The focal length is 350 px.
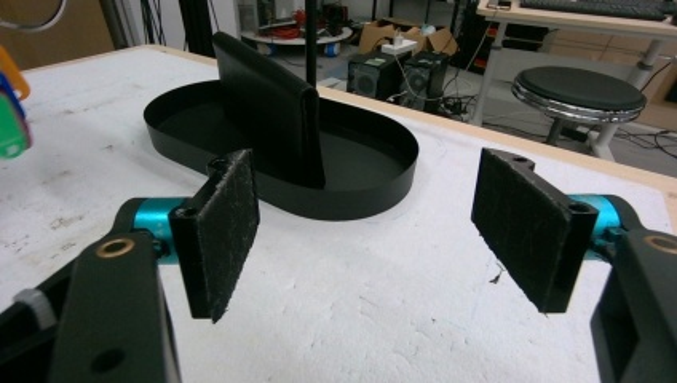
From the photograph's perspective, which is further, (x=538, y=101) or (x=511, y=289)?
(x=538, y=101)

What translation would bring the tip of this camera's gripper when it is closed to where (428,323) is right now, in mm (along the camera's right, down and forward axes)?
(45, 72, 93)

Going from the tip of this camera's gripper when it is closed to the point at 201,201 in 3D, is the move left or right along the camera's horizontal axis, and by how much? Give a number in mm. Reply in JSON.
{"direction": "left", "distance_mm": 40}

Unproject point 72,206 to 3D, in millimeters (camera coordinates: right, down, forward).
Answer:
(-213, 13, 276)

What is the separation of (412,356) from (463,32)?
273.8cm

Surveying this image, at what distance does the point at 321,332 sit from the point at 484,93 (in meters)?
1.751

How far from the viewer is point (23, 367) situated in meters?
0.054

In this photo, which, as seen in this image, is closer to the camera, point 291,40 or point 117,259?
point 117,259

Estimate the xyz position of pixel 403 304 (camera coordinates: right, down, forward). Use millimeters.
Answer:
(40, 70, 216)

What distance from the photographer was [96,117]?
408mm

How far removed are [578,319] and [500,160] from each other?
0.174 m

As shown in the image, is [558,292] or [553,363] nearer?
[558,292]

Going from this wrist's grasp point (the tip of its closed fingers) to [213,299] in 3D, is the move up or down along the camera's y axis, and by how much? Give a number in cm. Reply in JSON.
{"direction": "down", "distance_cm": 1.9}

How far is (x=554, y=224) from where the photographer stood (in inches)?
3.04

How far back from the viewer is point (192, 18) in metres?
1.285

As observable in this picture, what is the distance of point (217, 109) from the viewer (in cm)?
43.6

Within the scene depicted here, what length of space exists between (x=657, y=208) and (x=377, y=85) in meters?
1.395

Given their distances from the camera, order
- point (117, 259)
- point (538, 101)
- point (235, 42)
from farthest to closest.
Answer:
point (538, 101)
point (235, 42)
point (117, 259)

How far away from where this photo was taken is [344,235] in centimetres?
26.3

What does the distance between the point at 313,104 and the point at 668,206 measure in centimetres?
33.0

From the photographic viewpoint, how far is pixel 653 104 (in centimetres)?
197.3

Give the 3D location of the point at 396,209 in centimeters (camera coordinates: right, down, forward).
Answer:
(4.8, 1.6, 29.0)

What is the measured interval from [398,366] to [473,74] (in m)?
2.757

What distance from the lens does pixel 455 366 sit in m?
0.185

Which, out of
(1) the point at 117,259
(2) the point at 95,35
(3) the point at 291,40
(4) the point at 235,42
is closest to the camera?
(1) the point at 117,259

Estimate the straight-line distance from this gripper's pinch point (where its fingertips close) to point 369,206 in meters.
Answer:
0.162

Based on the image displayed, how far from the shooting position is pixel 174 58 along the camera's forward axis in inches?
23.73
